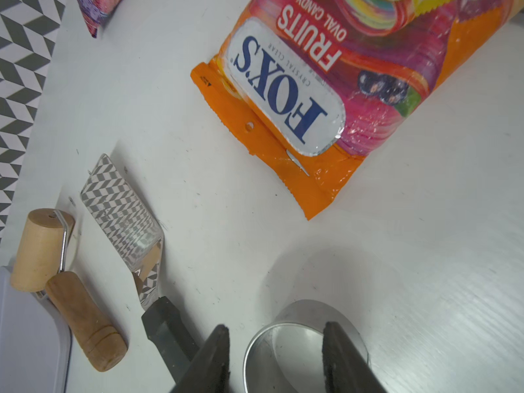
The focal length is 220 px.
Along the gripper's pointing direction, the wooden roller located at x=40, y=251 lies ahead of the fingertips by 0.136 m.
Measured left/right from the fingertips, the black-handled scraper sits 0.132 m left.
The wooden roller lies to the gripper's left.
Measured along the approach axis, the fingertips are short of the black-handled scraper by 0.122 m.
